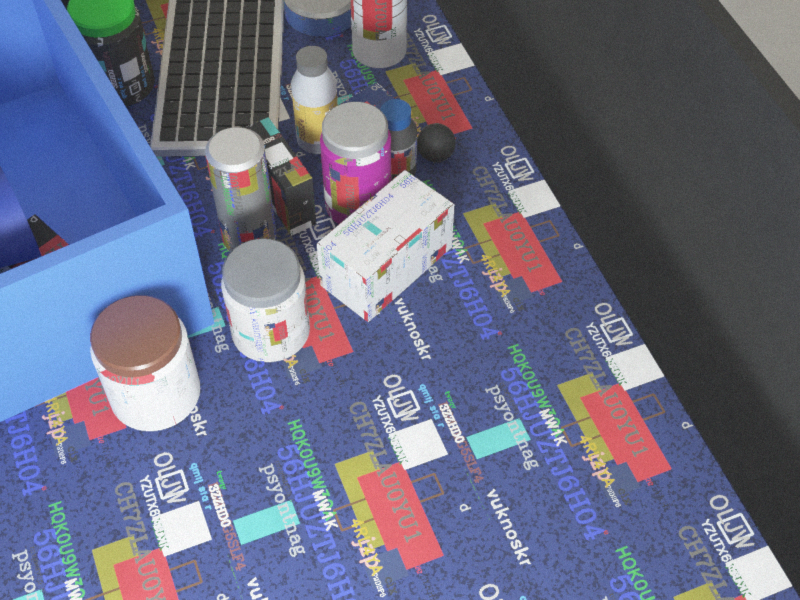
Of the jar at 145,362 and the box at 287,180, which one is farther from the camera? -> the box
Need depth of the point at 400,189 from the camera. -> ~1119 mm
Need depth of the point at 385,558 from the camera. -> ~982 mm
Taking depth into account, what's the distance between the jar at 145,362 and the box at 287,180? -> ~245 mm
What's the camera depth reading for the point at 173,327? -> ~987 mm
